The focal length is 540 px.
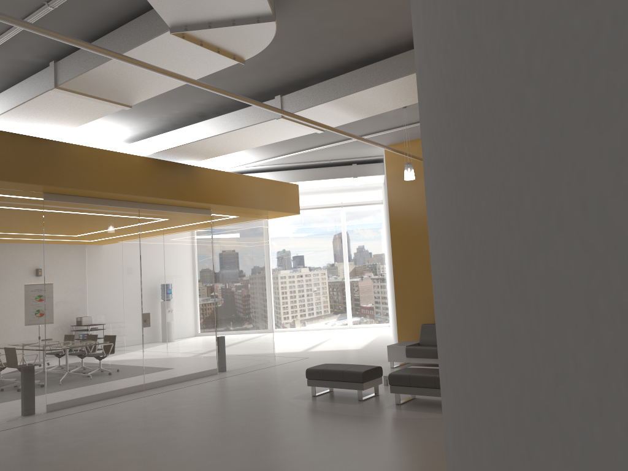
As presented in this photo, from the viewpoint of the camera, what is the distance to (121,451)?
5.78 meters

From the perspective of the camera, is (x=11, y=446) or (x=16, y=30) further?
(x=11, y=446)

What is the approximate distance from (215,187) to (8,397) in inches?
194

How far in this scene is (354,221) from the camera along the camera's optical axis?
19688 millimetres

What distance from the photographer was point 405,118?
9073 millimetres

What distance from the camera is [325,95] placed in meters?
7.20

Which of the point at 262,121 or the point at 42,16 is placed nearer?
the point at 42,16

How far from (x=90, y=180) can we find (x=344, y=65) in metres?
4.28

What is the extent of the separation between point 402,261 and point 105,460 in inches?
284

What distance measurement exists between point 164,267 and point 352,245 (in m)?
10.5

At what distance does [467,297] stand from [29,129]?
760 centimetres

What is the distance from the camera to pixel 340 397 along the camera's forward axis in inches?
309

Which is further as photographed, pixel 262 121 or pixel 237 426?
pixel 262 121

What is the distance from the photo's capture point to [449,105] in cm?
222

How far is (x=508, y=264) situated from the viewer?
4.63ft

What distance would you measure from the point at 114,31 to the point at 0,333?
15.2ft

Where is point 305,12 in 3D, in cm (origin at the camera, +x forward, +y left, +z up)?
(573, 9, 235)

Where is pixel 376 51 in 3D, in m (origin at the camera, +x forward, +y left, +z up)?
(6.79, -0.79, 2.30)

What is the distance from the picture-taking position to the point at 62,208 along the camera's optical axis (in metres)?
8.54

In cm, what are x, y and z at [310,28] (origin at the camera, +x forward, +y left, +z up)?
(609, 4, 232)

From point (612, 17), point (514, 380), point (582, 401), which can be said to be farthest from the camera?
point (514, 380)

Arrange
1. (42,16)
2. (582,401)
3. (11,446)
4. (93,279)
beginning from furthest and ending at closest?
(93,279), (11,446), (42,16), (582,401)

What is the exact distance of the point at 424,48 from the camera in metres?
2.94
